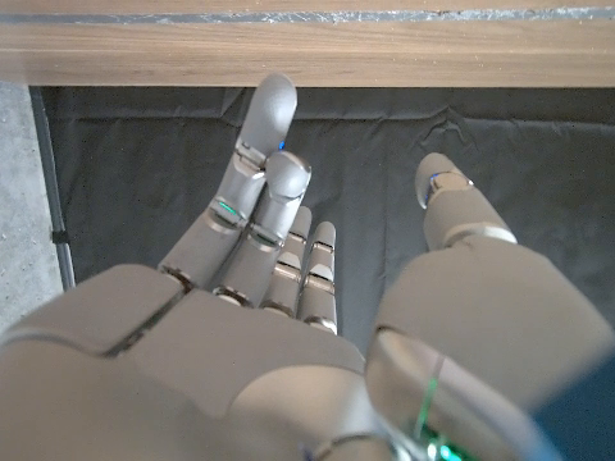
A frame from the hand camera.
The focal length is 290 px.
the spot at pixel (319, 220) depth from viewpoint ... 22 inches
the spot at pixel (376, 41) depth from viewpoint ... 13 inches
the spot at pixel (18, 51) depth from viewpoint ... 14 inches
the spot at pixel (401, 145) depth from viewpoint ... 21 inches
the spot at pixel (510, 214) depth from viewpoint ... 22 inches
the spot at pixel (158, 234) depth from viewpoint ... 23 inches
